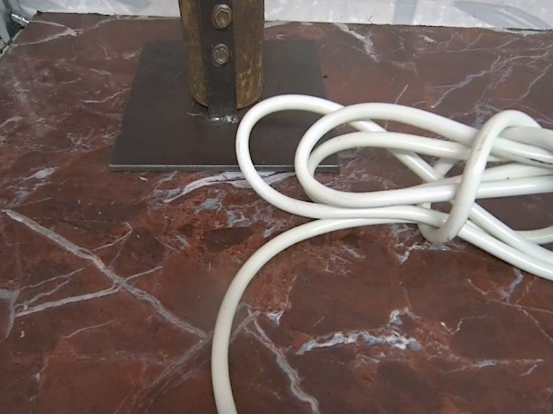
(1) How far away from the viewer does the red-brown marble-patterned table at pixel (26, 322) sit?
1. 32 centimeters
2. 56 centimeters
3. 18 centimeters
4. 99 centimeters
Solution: 3
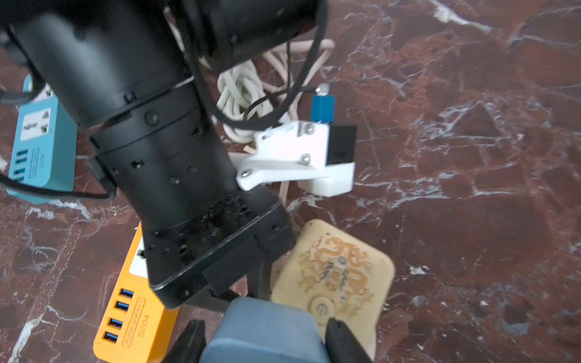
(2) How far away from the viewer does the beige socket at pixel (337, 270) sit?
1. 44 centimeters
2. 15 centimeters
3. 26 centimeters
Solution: 2
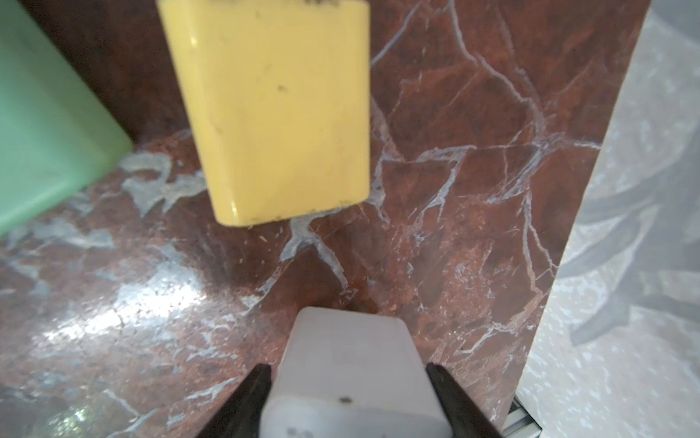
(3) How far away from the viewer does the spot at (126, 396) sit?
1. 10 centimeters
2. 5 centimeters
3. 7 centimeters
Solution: 1
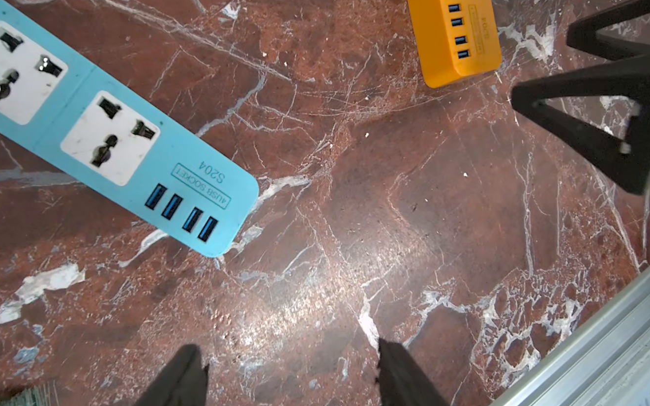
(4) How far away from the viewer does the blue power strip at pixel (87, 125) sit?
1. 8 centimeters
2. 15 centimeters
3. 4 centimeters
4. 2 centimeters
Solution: 2
